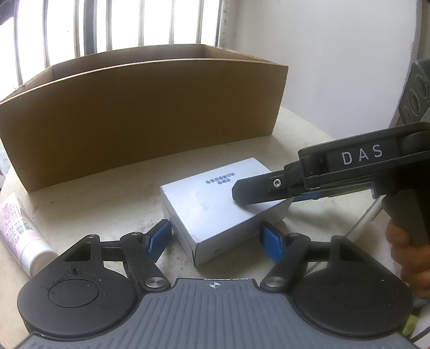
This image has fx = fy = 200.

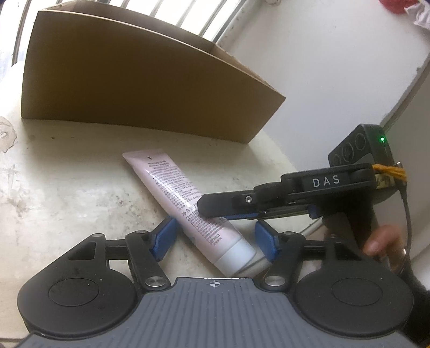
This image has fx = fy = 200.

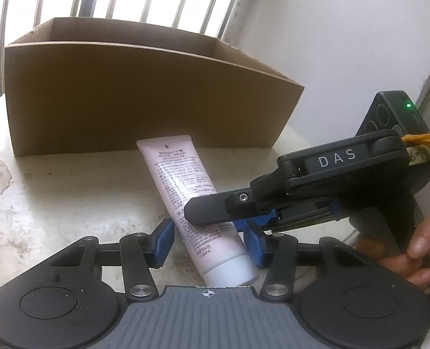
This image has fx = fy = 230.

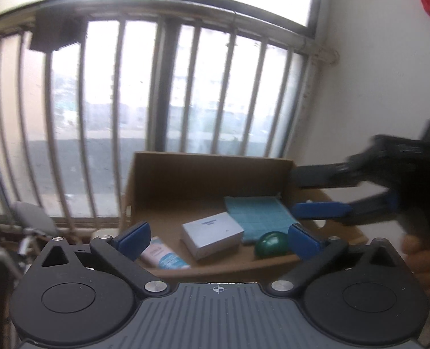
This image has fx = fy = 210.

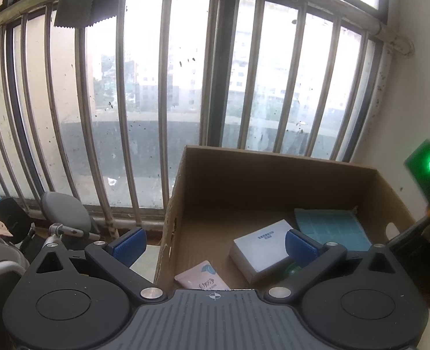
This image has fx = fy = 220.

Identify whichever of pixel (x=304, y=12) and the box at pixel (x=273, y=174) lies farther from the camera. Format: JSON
{"value": "pixel (x=304, y=12)"}
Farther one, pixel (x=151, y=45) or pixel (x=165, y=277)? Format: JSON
{"value": "pixel (x=151, y=45)"}
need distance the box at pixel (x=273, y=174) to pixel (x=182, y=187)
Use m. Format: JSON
{"value_m": 0.146}
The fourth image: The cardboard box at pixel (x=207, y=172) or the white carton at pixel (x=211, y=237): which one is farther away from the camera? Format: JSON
{"value": "cardboard box"}
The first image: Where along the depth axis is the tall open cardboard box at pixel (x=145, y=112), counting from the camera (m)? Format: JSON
{"value_m": 0.189}
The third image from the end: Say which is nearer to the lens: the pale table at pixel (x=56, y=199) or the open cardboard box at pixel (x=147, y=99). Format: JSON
{"value": "pale table"}
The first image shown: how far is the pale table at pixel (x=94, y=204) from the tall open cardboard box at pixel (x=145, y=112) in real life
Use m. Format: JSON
{"value_m": 0.105}
